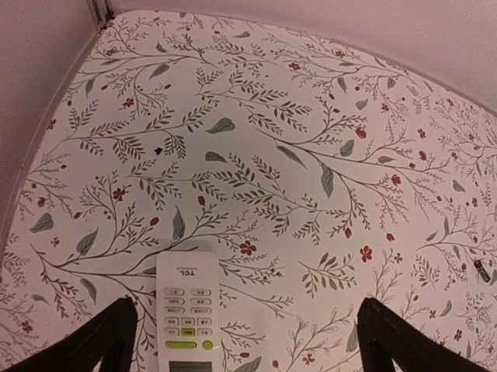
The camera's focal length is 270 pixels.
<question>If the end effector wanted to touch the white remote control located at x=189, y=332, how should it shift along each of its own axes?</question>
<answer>left: 0.049 metres / down: 0.111 metres / forward: 0.062 metres</answer>
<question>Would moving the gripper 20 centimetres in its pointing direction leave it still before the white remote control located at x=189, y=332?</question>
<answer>no</answer>
